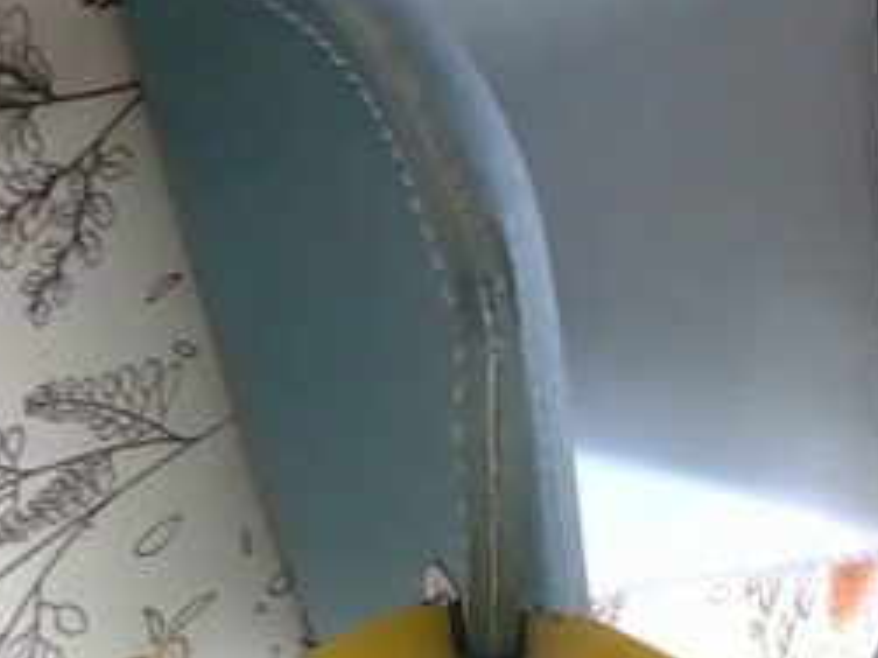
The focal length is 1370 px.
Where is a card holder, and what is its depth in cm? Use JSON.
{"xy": [505, 19], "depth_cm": 13.1}
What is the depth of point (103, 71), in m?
0.13
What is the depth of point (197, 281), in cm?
14.1
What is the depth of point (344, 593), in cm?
15.3
